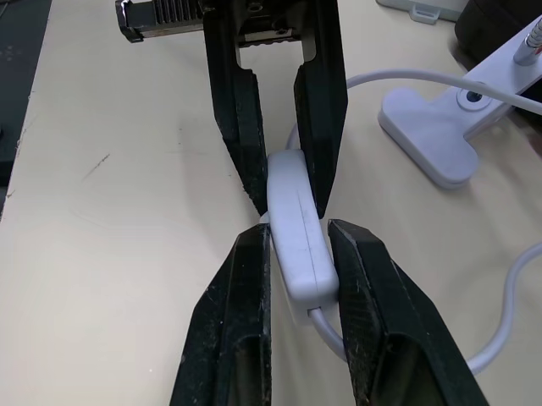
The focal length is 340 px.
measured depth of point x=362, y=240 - 3.1 in.
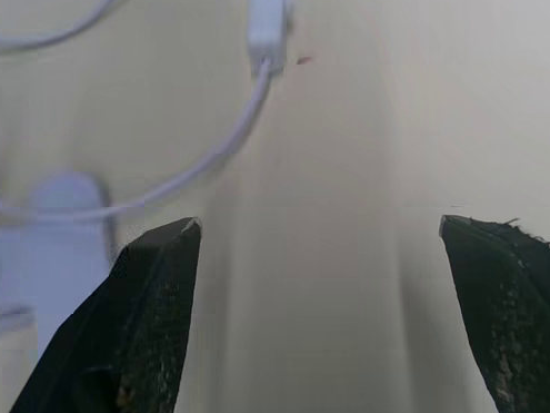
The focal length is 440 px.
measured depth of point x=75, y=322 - 2.6 in.
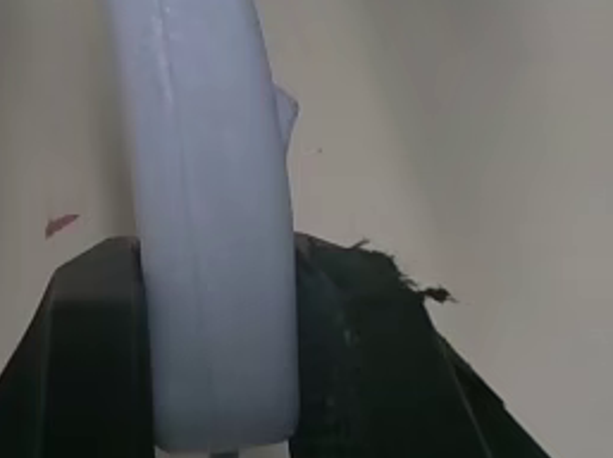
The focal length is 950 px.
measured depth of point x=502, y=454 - 2.8 in.
